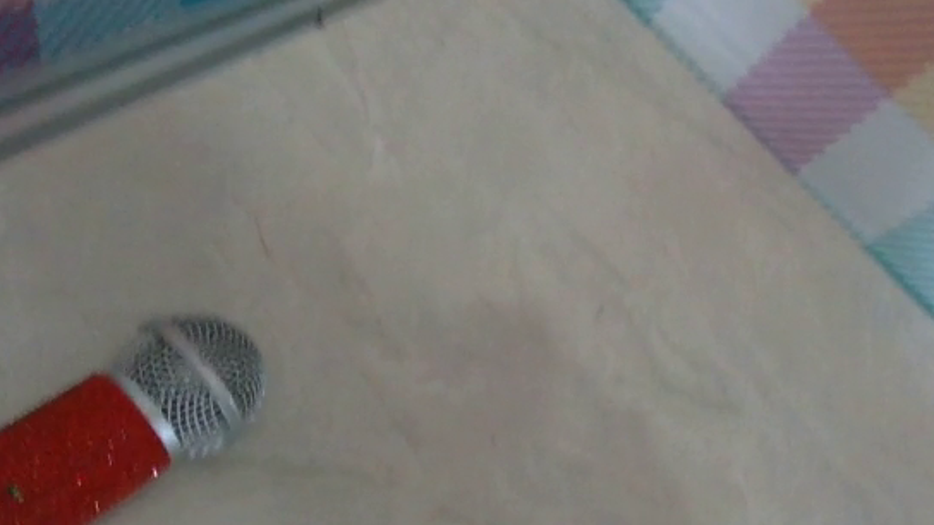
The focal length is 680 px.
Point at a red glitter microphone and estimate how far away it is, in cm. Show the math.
Pixel: (181, 393)
Edge pixels: (62, 393), (127, 496)
Size in the image = sqrt((127 - 62)^2 + (496 - 393)^2) = 122 px
Physical size: about 3.8 cm
Distance from the camera = focal length * physical size / size in the image = 680 * 3.8 / 122 = 21.2 cm
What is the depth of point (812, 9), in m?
0.49
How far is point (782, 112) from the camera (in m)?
0.54
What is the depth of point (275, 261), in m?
0.30
